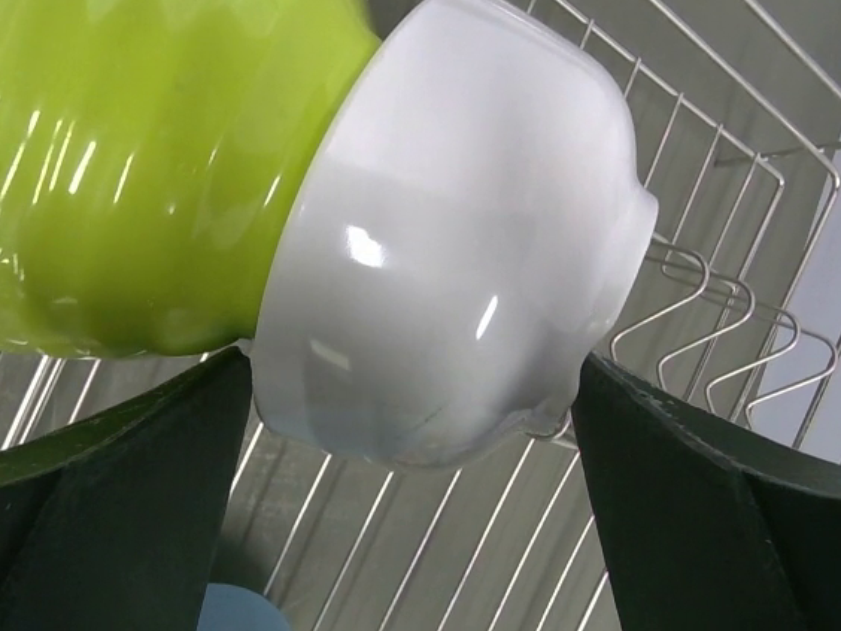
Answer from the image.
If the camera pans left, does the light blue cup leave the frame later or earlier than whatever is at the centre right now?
later
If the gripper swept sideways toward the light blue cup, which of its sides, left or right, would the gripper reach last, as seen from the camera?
left
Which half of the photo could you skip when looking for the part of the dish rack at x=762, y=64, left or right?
left
